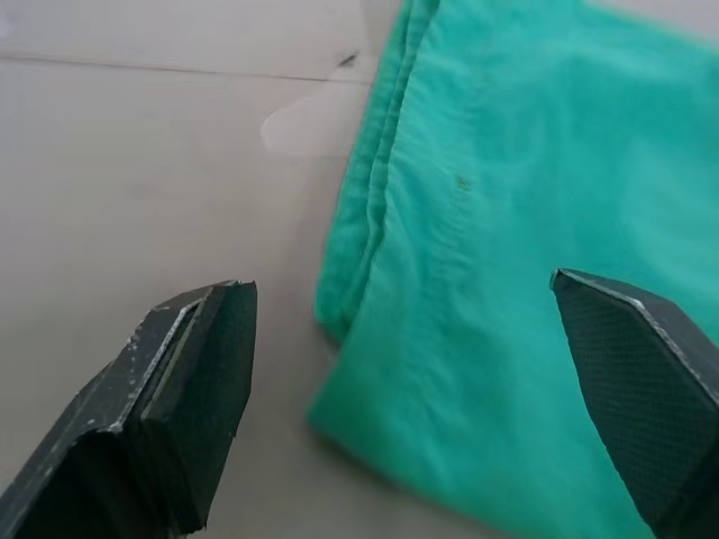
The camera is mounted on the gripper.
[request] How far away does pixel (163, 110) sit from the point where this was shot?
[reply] about 14.4 centimetres
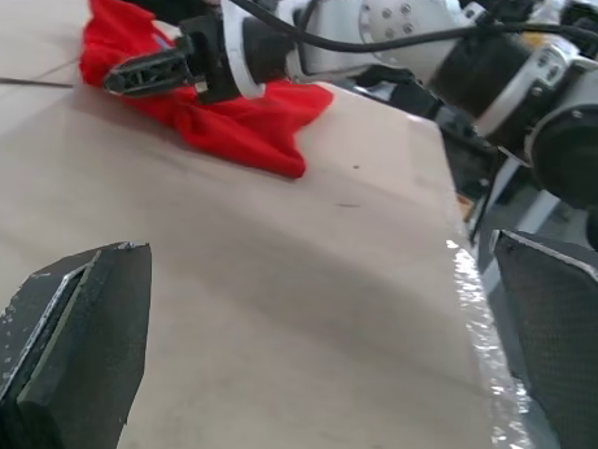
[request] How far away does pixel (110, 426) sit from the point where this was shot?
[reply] about 7.4 centimetres
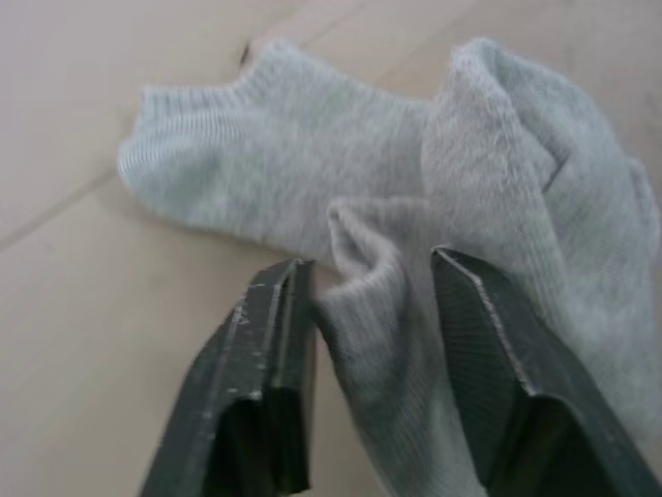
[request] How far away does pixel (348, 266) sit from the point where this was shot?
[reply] about 10.5 centimetres
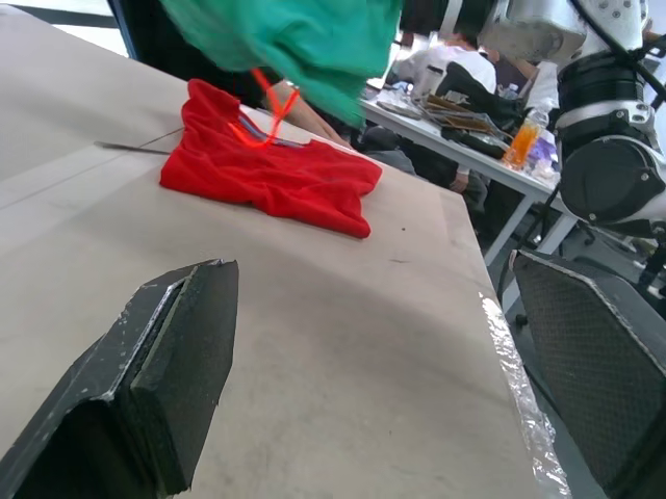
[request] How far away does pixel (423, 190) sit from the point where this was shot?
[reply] about 61.7 centimetres
